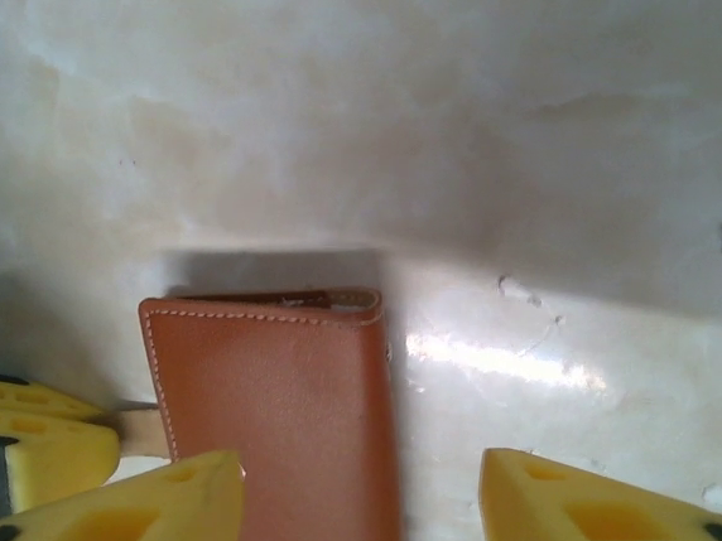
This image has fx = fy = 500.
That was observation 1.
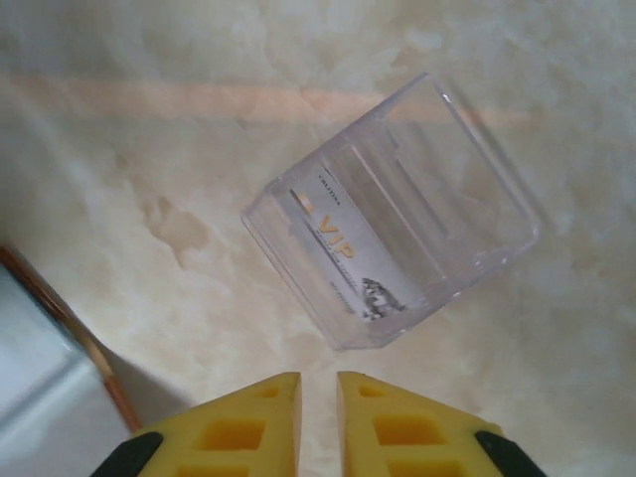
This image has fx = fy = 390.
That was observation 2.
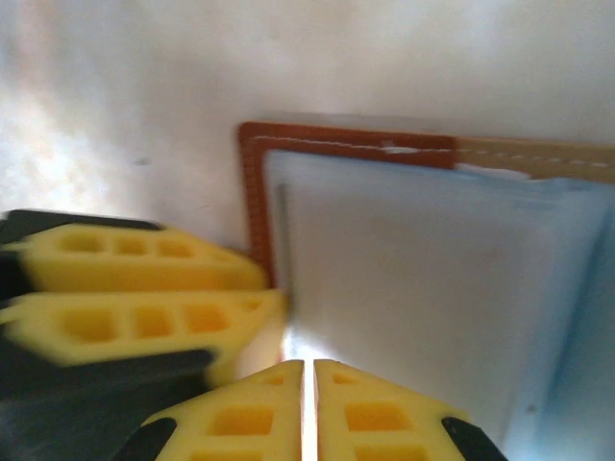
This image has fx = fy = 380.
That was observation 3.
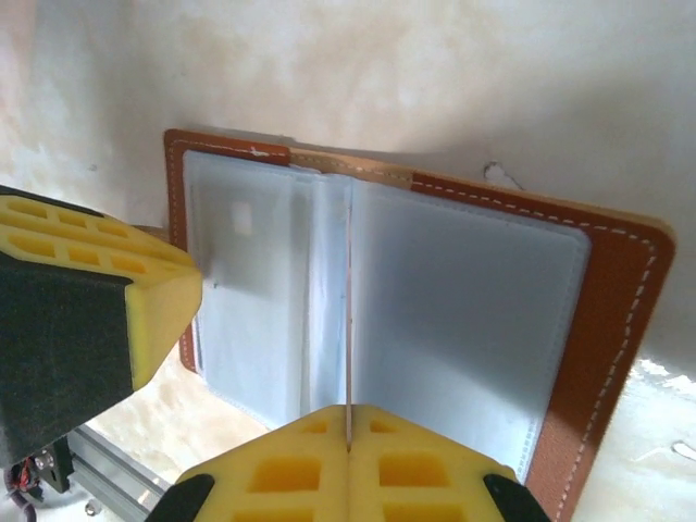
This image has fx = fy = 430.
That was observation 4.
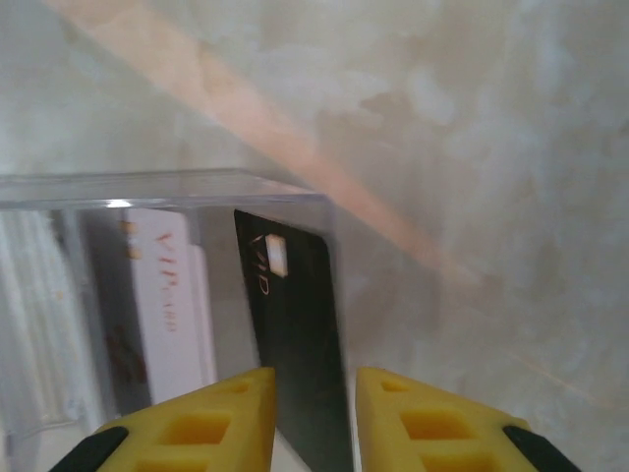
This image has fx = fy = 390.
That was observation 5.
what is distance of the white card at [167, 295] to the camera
10.9 centimeters.
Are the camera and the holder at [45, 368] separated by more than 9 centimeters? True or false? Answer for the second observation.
True
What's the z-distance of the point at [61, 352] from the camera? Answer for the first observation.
Close to 17.8 centimeters.
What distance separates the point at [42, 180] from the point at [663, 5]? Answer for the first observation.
Estimated: 17.6 centimeters.
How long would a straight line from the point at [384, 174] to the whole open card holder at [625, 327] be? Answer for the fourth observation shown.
They're about 7.0 centimeters apart.
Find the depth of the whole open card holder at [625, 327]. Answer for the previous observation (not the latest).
The whole open card holder at [625, 327] sits about 9.7 centimeters away.
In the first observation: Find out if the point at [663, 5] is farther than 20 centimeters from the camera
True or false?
False
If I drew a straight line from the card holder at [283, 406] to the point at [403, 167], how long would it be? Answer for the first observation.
It comes to 7.3 centimeters.
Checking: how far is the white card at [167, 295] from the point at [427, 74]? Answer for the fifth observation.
Somewhere around 13.0 centimeters.
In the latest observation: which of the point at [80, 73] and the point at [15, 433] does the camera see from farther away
The point at [15, 433], by depth.
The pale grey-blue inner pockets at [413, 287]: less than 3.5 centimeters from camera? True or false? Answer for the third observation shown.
False
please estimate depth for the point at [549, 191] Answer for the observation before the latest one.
Maybe 10.1 centimeters.
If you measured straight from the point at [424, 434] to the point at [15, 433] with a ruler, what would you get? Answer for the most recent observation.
~18.1 centimeters
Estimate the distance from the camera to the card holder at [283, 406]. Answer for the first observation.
That's 13.9 centimeters.
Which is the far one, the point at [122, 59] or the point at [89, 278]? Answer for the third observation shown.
That would be the point at [122, 59].
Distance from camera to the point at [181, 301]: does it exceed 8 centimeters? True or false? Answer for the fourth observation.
True
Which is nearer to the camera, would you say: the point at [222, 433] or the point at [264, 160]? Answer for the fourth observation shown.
The point at [264, 160] is in front.
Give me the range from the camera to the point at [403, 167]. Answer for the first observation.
The camera is 12.9 centimeters from the point at [403, 167].
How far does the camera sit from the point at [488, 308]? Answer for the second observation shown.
The point at [488, 308] sits about 25.8 centimeters away.
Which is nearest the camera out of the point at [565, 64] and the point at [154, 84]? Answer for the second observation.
It's the point at [154, 84].
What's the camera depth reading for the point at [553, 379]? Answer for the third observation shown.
7.3 centimeters or so.
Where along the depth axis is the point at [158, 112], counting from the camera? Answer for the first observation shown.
14.1 centimeters, roughly.
